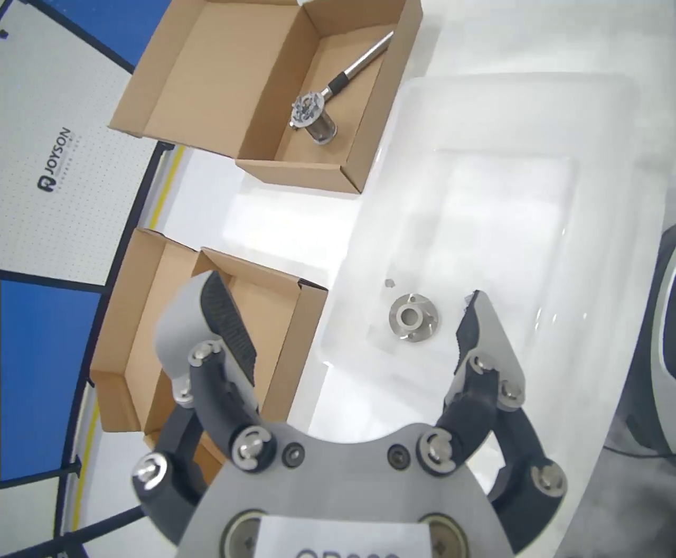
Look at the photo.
Question: Can you tell how far the hub at pixel x=414, y=319 is from the camera? Roughly is fine. Tell me briefly.
Answer: The hub at pixel x=414, y=319 has a depth from the camera of 0.29 metres.

Question: is the hub at pixel x=414, y=319 over 0.1 metres wide
Answer: no

